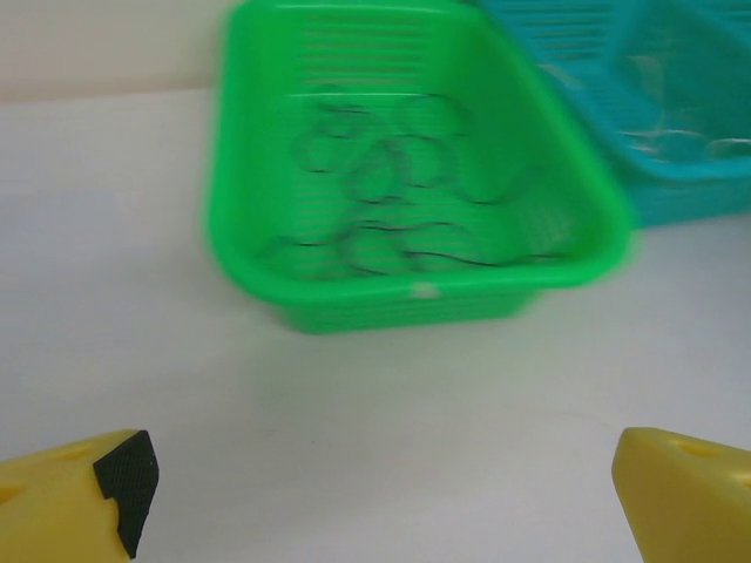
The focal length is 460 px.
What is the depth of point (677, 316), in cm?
36.9
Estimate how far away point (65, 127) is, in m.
0.444
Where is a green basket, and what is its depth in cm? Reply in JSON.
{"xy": [405, 176], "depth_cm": 43.5}
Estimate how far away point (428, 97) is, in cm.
51.5
